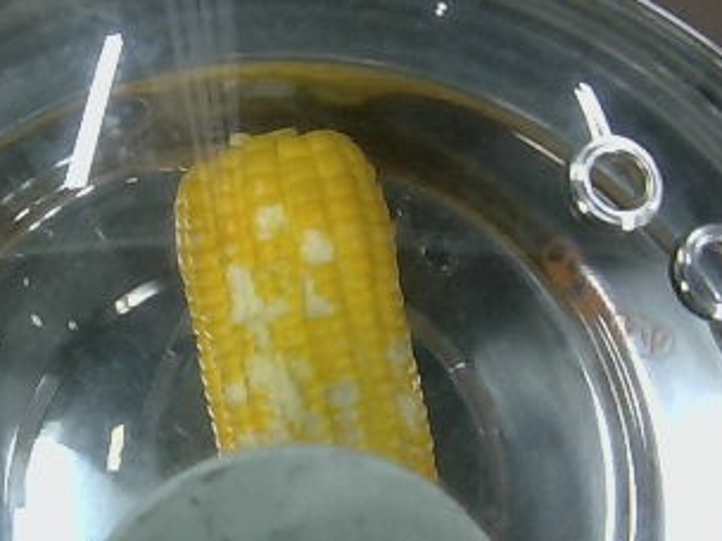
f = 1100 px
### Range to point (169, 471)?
Looks like 28.8 centimetres.

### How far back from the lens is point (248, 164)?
Looks like 24.2 centimetres.

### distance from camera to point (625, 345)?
The camera is 26.9 centimetres from point (625, 345).

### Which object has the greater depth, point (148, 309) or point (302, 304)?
Point (148, 309).

